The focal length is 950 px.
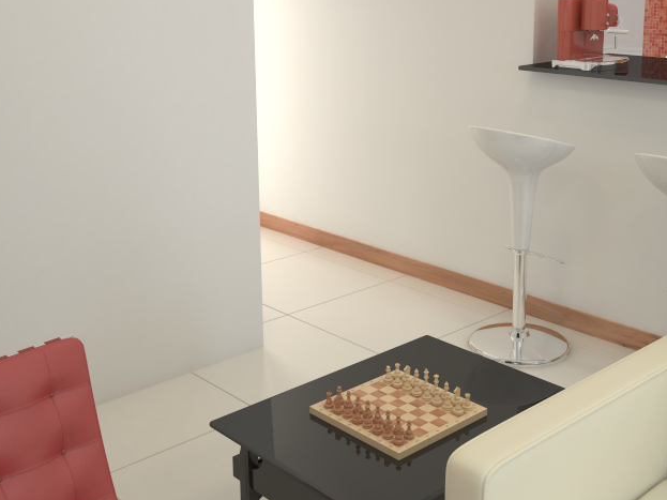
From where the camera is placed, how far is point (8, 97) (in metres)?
3.25

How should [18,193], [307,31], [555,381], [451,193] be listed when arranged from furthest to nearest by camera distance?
[307,31]
[451,193]
[555,381]
[18,193]

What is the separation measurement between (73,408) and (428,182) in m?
2.93

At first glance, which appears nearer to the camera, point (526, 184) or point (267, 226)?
point (526, 184)

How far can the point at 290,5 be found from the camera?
17.9 ft

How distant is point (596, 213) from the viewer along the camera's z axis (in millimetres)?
4204

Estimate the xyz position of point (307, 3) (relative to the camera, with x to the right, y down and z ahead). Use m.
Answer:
(-0.15, -1.41, 5.34)

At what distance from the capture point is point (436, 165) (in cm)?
487

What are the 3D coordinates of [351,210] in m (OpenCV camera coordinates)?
(0.10, -0.23, 5.44)

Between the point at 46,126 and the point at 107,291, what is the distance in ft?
2.30

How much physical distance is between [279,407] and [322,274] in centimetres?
240

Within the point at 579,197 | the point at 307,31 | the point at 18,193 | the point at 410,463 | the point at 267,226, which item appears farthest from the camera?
the point at 267,226

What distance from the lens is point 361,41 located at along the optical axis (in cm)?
508

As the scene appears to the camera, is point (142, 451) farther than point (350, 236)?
No

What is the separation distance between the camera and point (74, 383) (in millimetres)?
2332

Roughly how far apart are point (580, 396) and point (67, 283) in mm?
2110

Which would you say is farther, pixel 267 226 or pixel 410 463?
pixel 267 226

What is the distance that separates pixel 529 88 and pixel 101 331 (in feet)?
7.13

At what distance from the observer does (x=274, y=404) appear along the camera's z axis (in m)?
2.86

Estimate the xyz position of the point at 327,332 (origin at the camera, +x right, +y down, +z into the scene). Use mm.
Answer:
(-29, 376, 4453)

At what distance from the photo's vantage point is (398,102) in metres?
4.97

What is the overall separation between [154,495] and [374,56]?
2.72 meters

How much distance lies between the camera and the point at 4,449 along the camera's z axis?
7.19ft
